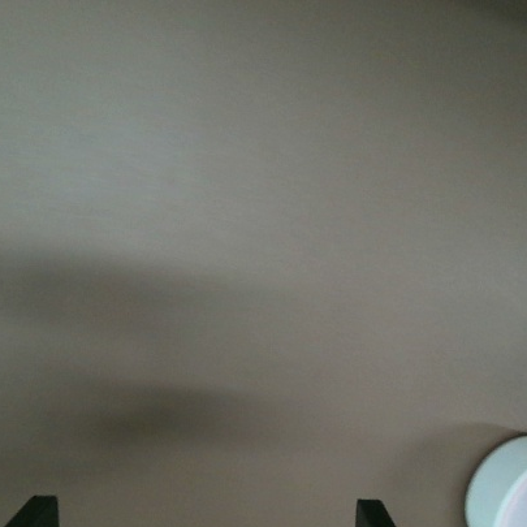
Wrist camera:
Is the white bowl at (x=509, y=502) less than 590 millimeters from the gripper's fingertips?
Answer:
yes
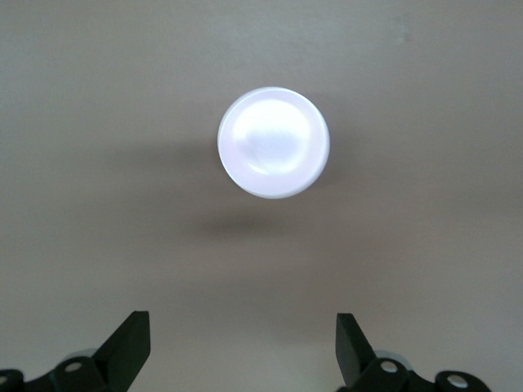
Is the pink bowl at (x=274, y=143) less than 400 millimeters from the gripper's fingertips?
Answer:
yes
